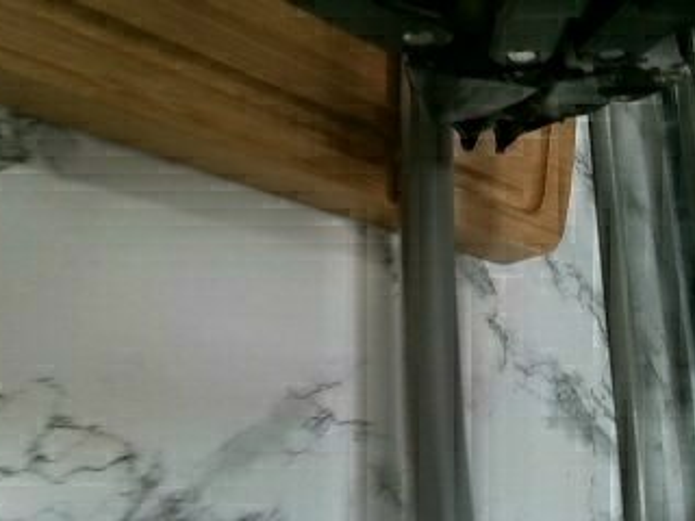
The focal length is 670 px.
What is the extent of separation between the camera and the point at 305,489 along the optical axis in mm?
196

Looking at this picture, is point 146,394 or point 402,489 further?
point 402,489

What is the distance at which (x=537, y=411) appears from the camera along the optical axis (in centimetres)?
26.3

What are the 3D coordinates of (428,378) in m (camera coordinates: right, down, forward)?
(0.023, 0.033, 0.186)

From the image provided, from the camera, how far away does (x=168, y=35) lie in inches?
7.05

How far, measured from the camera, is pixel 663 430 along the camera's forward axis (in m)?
0.30

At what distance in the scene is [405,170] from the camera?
209 millimetres

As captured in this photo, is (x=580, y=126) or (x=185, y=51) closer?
(x=185, y=51)

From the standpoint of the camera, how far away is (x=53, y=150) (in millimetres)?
175

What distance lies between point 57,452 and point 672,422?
259 mm

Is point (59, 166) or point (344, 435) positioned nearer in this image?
point (59, 166)

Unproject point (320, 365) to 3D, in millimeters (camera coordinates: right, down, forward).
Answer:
(-8, 33, 208)

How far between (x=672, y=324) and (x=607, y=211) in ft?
0.21

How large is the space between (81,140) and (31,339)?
54 mm

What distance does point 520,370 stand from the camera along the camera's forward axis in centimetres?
26.2

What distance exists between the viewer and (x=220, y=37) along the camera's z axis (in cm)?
18.8

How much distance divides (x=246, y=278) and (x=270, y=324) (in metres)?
0.01

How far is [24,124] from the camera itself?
0.565 ft

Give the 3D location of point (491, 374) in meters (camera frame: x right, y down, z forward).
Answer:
(0.055, 0.043, 0.252)

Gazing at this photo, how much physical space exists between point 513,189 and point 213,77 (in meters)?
0.12

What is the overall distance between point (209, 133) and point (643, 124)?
241 millimetres

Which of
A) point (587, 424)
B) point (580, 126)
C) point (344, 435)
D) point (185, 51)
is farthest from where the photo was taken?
point (580, 126)

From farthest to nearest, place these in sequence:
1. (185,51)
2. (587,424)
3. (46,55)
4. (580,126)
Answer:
1. (580,126)
2. (587,424)
3. (185,51)
4. (46,55)
